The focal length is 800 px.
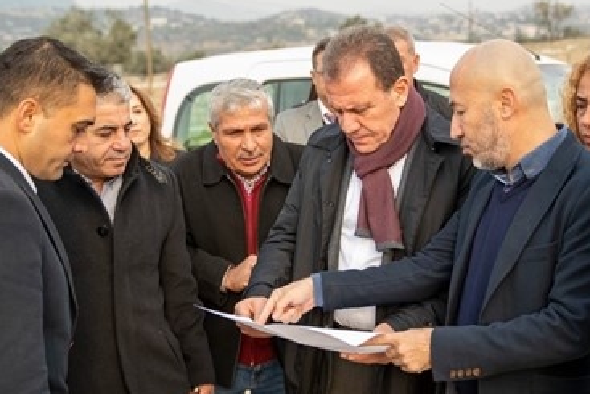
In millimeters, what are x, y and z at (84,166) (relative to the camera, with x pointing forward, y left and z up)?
(2834, 739, 106)

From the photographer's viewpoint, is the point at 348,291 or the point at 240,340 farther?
the point at 240,340

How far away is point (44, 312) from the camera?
2015 millimetres

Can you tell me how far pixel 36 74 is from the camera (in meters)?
2.06

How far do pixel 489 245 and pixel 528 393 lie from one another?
1.48 ft

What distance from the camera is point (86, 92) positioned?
213cm

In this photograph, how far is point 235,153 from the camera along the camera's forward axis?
3.31 meters

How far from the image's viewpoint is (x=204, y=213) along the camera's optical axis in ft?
11.2

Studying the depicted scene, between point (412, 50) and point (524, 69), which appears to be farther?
point (412, 50)

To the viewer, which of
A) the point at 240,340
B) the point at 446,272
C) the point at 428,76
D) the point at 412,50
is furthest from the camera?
the point at 428,76

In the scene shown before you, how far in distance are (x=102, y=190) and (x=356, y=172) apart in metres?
0.92

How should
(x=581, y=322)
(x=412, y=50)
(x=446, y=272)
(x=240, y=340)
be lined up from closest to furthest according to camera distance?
(x=581, y=322) → (x=446, y=272) → (x=240, y=340) → (x=412, y=50)

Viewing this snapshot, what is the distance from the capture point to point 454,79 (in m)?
2.39

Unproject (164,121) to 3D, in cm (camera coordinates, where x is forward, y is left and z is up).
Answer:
(637, 103, 59)

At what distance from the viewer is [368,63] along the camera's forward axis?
2755mm

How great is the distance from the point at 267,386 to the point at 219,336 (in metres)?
0.38

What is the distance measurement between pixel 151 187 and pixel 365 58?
3.00 feet

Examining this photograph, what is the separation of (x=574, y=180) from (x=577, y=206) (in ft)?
0.26

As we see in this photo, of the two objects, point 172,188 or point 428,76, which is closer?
point 172,188

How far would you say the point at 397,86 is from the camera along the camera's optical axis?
2.82 m

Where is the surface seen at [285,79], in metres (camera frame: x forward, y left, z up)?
(6.24, 0.07, 0.91)

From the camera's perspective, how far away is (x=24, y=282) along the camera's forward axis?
6.12ft

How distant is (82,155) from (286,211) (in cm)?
80
